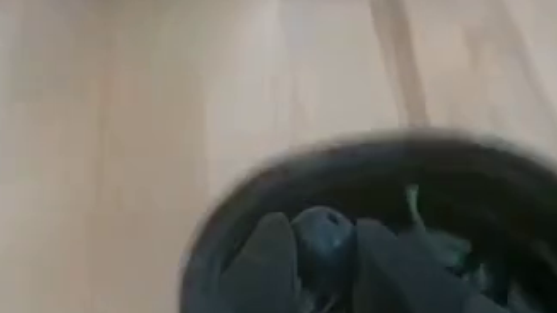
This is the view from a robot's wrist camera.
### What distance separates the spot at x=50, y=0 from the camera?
289 mm

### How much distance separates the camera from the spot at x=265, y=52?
293 mm

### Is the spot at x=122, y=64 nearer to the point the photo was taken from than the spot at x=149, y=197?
no

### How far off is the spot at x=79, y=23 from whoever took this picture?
286 mm

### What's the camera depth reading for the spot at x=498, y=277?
226 mm

